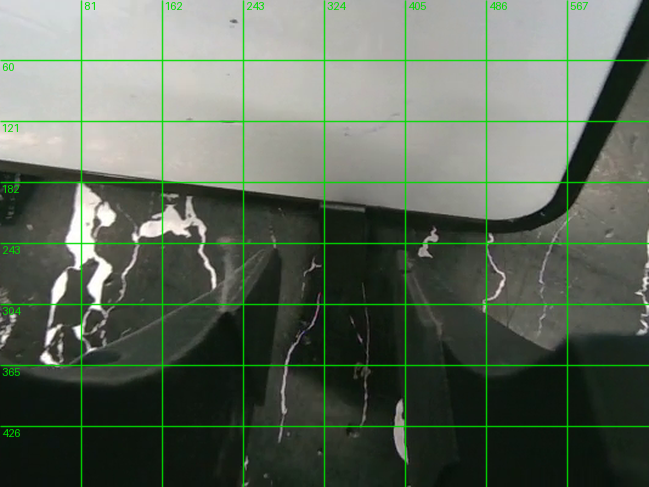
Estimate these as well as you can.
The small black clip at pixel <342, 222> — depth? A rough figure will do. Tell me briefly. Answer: Roughly 16 centimeters from the viewpoint.
